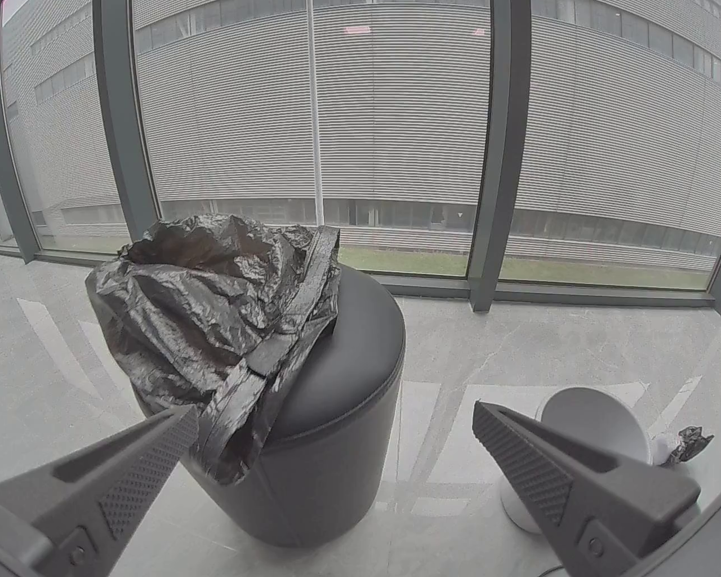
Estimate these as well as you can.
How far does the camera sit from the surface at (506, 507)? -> about 48 cm
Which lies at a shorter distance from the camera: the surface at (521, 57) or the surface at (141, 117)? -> the surface at (521, 57)
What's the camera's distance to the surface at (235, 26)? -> about 70 cm
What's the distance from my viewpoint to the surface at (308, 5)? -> about 66 cm
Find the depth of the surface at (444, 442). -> about 63 cm
